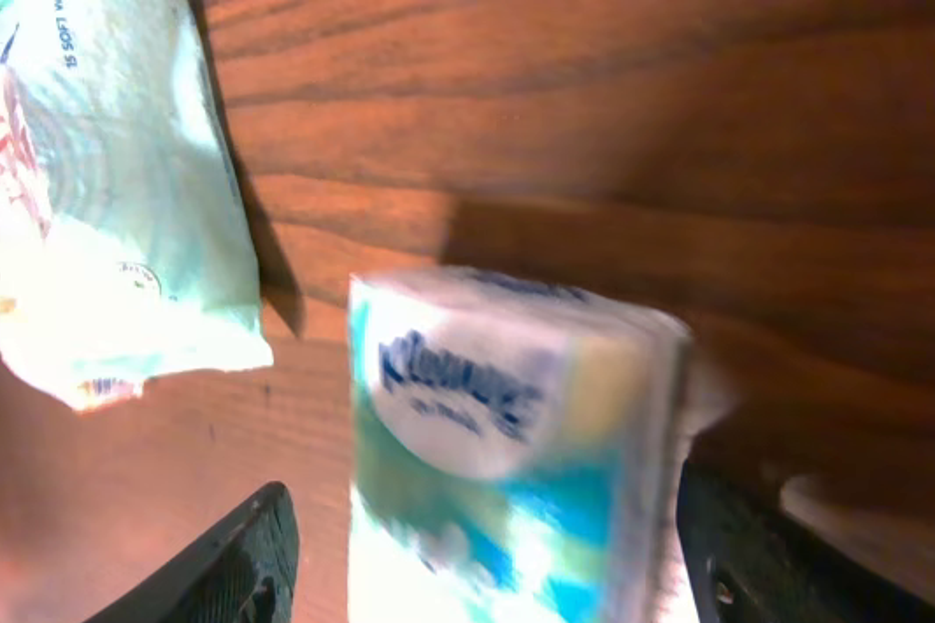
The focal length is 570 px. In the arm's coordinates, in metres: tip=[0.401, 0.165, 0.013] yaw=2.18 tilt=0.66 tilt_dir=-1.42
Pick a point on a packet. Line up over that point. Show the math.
Packet: at (120, 288)
Spot straight below the gripper: (470, 522)
Error right in the picture ~ -0.093 m
Error up in the picture ~ 0.034 m
Picture right, in the arm's axes = (cos(yaw), sin(yaw)) = (cos(2.18), sin(2.18)) = (-0.572, 0.820)
Picture up, in the arm's axes = (-sin(yaw), cos(yaw)) = (-0.820, -0.572)
Move = error right * picture right + error up * picture up = -0.093 * (-0.572, 0.820) + 0.034 * (-0.820, -0.572) = (0.025, -0.096) m
New position = tip + move = (0.401, 0.165) + (0.025, -0.096) = (0.426, 0.069) m
Length of the move = sqrt(0.025**2 + (-0.096)**2) = 0.099 m
Lined up before moving (within 0.02 m)? 0.099 >= 0.02, so no
